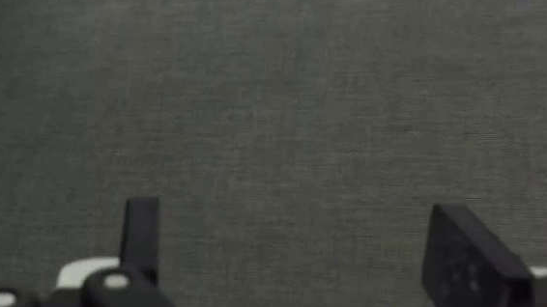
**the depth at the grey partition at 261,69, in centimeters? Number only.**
55.3

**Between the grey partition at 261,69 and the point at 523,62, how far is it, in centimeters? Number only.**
18.4

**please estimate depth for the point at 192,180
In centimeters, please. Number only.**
49.9

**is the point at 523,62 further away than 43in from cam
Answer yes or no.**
No.

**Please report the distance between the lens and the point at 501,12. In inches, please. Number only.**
21.9

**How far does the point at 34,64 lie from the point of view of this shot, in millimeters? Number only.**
582

